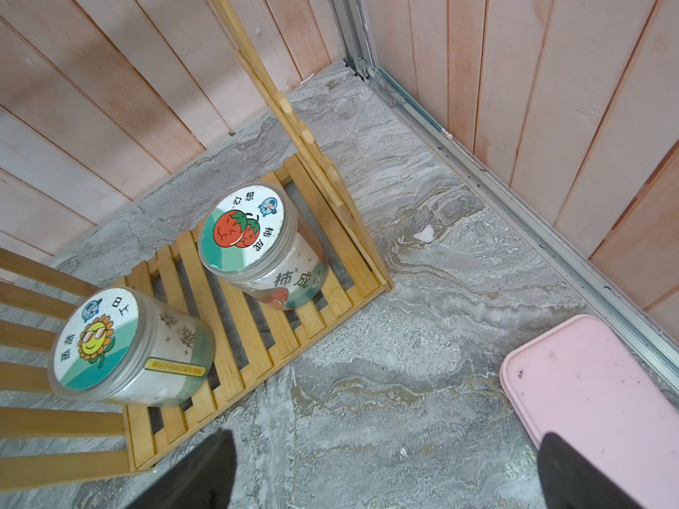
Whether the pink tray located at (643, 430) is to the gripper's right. yes
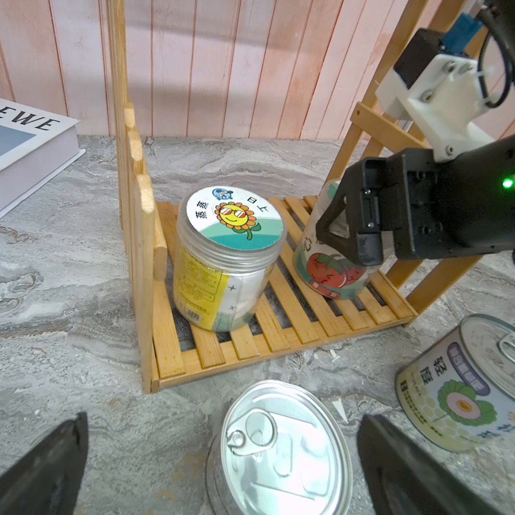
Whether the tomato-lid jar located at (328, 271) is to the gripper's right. yes
